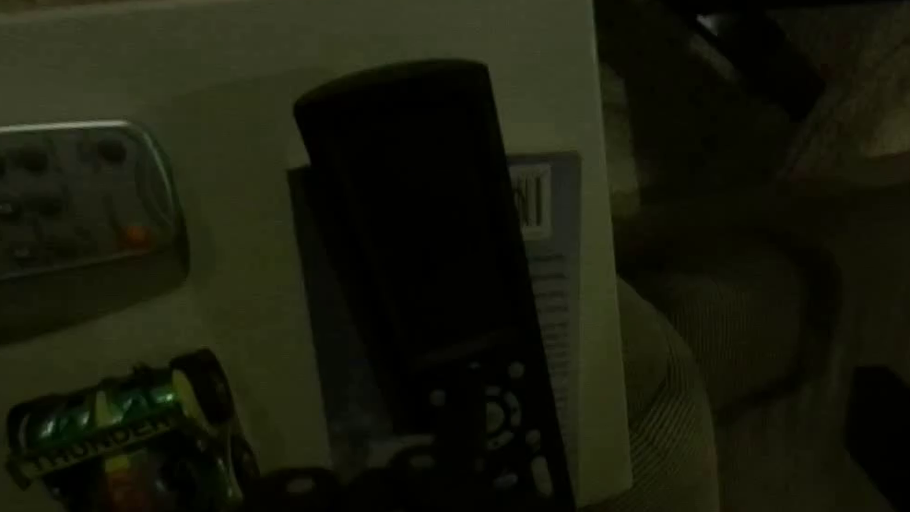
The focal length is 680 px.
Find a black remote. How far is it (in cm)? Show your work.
Position in the image: (411, 204)
Endpoints: (352, 312), (529, 277)
Span in the image = sqrt((529 - 352)**2 + (312 - 277)**2) = 180 px
Actual span ~ 6.2 cm
Distance = focal length * actual span / span in the image = 680 * 6.2 / 180 = 23.4 cm
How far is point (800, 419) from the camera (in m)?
0.886
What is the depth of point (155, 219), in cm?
23.2
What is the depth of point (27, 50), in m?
0.214
